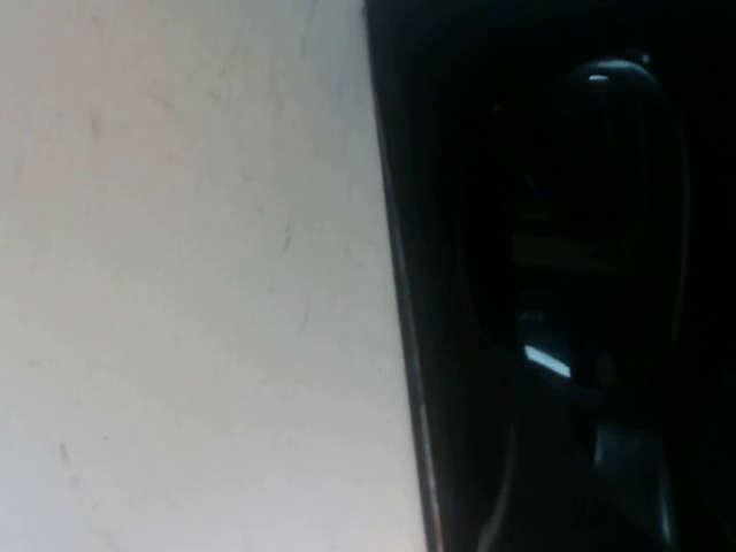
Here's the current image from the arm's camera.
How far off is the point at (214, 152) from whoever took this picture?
15.0 cm

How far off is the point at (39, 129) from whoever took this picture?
15.3 cm

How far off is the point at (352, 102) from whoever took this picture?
14.7 cm

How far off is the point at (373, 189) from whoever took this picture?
15.0 cm

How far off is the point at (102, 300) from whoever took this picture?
15.8 cm

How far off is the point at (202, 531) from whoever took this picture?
16.5 cm

